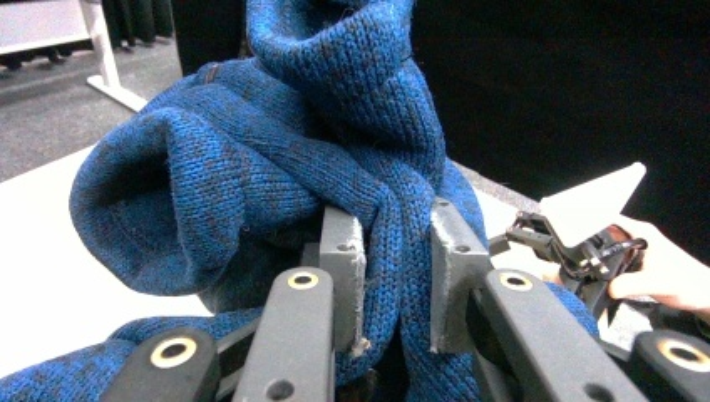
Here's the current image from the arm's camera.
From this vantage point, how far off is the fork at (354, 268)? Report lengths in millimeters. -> I'd need a view that shows the fork, and this one doesn't.
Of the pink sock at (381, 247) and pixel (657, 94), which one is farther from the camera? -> No pink sock in view, so I can't say.
